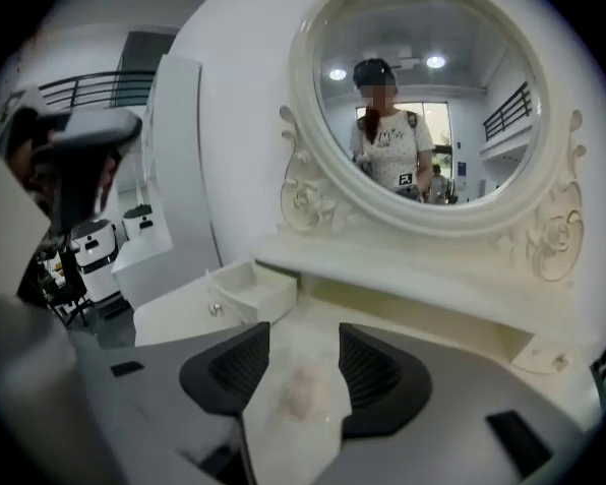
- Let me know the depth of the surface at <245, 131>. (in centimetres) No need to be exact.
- ~45 cm
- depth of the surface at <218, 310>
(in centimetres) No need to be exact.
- ~22 cm
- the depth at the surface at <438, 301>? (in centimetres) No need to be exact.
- ~15 cm
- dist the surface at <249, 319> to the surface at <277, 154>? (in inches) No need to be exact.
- ~16 in
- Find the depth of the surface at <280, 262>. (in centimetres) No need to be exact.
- ~27 cm
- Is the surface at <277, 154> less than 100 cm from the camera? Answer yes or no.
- yes
